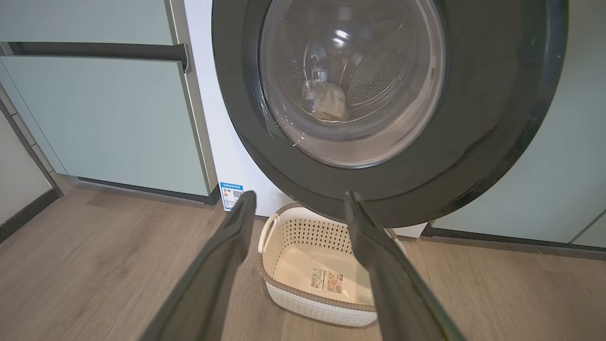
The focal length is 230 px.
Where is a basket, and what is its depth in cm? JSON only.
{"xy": [314, 275], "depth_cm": 60.4}
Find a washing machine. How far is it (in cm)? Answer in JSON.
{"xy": [377, 97], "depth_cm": 47.3}
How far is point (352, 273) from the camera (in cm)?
61.2
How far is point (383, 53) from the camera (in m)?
0.422
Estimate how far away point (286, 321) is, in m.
0.516
